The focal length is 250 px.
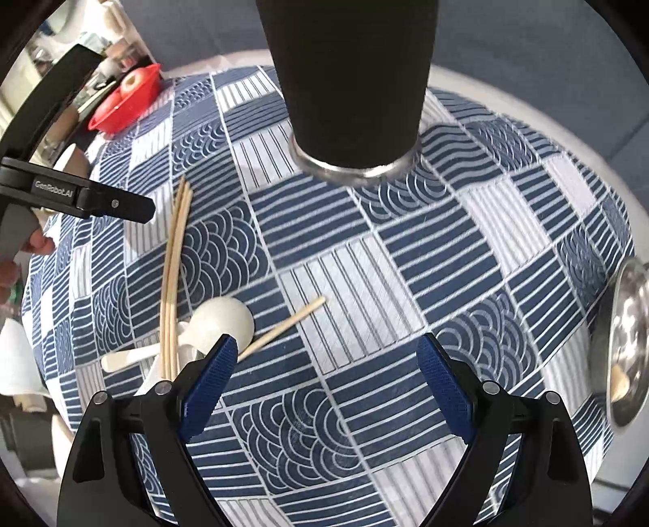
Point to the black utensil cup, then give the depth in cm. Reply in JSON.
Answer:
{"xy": [353, 85], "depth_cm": 10.6}

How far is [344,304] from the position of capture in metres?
0.16

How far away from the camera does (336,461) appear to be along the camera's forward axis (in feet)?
0.42

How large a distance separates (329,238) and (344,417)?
12.1 cm

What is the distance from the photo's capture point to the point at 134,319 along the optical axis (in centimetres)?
17.5

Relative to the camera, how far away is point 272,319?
162 mm

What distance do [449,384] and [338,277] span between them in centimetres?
10.3

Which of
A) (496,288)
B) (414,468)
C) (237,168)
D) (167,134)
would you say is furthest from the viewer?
(167,134)

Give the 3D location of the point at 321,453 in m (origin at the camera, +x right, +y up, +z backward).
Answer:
(-0.001, -0.120, -0.131)

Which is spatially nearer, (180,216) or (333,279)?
(333,279)

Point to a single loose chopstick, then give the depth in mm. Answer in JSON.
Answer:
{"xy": [284, 326], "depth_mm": 156}

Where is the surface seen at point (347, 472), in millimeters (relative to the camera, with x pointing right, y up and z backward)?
(16, -134, -124)

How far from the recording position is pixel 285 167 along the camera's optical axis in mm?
199

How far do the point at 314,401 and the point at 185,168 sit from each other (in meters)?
0.25

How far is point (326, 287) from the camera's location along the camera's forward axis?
164 mm

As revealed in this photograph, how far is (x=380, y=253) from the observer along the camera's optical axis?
0.545 feet

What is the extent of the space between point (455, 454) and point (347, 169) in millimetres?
222

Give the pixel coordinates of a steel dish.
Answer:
(627, 349)

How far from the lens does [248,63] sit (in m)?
0.29

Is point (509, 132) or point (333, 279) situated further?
point (509, 132)
